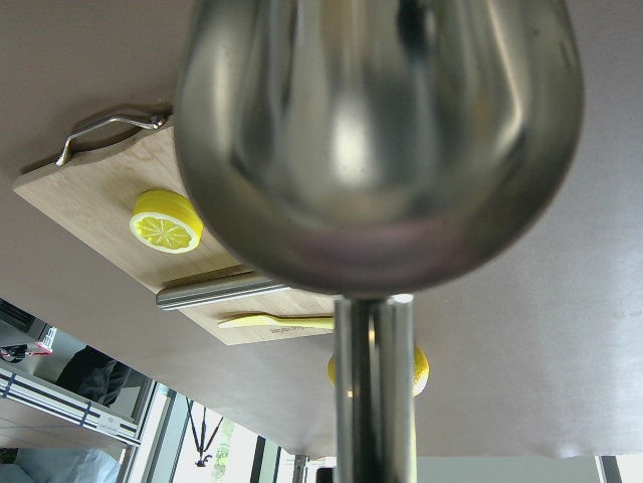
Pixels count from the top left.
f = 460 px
(1) Measure how far the spot at pixel column 189, row 353 and the spot at pixel column 301, row 262 are from each other. (in inches)
Solution: 25.2
(2) How far do you reckon the spot at pixel column 506, row 30 is from the spot at pixel column 144, row 243? (in inches)
Solution: 14.2
(3) What's the camera depth reading for the spot at pixel column 558, row 247? (in inches)
Solution: 16.5
(4) Where along the depth axis is the spot at pixel column 275, row 132, counting from the camera? (in inches)
Solution: 4.7
(5) Find which of the spot at pixel column 301, row 262 and the spot at pixel column 189, row 353 lies farther from the camera.
Solution: spot at pixel column 189, row 353
(6) More than 6.9 inches between the camera and the spot at pixel column 506, row 30?
Solution: nope
(7) Camera distance of the spot at pixel column 117, row 234? (in inches)
Solution: 17.4
